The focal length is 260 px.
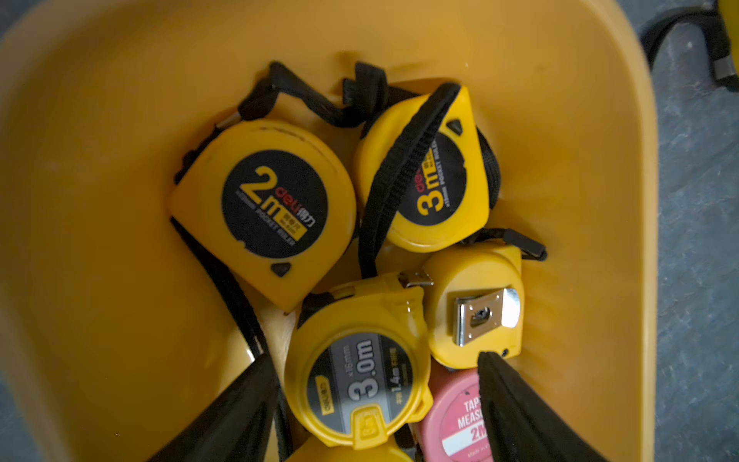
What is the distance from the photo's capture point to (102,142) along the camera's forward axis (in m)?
0.062

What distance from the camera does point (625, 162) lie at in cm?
8.3

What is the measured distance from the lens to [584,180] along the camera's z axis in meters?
0.096

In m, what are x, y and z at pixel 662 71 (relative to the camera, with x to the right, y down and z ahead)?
(0.170, -0.084, 0.151)

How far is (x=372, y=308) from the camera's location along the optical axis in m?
0.097

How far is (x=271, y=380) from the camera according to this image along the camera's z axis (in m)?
0.095

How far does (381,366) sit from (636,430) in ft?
0.346

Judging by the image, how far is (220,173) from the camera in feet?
0.278

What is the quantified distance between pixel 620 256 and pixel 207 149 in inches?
5.77

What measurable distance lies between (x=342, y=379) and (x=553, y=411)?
65mm

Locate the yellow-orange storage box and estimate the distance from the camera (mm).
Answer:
[120,159], 68 mm

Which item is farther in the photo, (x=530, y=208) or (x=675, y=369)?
(x=675, y=369)

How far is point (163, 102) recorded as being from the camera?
0.227 feet

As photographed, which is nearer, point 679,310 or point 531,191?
point 531,191

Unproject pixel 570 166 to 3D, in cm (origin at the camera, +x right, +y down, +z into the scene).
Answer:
(7.5, -2.1, 9.8)

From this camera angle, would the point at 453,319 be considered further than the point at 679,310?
No

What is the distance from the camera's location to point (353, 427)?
9.7 centimetres

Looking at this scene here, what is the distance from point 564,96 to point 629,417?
0.121m
